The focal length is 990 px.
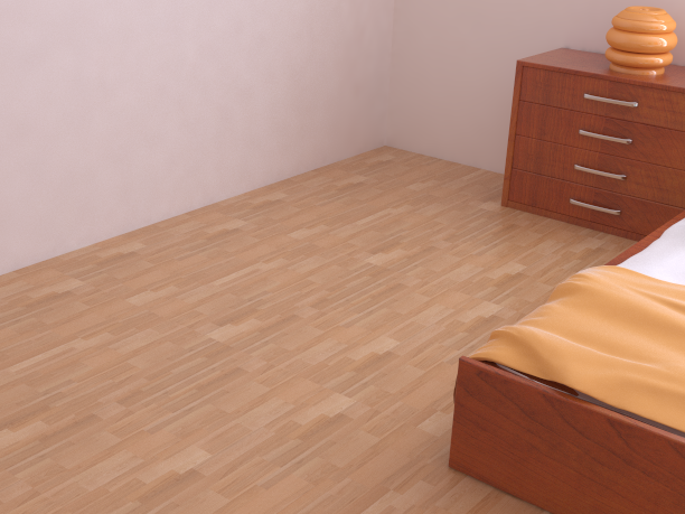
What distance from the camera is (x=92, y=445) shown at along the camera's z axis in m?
2.43

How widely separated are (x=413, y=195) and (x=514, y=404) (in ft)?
7.06

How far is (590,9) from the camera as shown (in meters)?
4.19

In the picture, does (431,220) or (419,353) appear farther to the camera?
(431,220)

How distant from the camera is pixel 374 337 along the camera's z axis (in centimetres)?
304

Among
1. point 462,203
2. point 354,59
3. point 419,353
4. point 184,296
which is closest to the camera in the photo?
point 419,353

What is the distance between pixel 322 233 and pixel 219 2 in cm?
98

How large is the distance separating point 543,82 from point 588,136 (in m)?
0.28

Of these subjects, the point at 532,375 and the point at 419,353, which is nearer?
the point at 532,375

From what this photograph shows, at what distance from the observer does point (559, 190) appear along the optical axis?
406 cm

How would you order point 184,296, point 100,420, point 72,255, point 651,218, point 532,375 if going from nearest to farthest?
point 532,375
point 100,420
point 184,296
point 72,255
point 651,218

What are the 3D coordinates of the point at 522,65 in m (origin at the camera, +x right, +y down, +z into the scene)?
(0.72, -0.77, 4.00)

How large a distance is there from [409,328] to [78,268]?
3.87 ft

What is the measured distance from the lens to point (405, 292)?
11.0 ft

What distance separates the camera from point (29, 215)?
336cm

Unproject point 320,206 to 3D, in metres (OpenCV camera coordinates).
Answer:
(-0.09, -0.21, 4.13)

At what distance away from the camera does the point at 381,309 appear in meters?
3.23

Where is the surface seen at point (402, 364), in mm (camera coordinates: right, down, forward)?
(172, 311, 2892)

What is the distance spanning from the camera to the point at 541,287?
346 centimetres

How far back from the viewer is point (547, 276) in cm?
355

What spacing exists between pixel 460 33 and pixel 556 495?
9.25ft

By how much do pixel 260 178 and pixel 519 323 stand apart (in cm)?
205

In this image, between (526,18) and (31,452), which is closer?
(31,452)
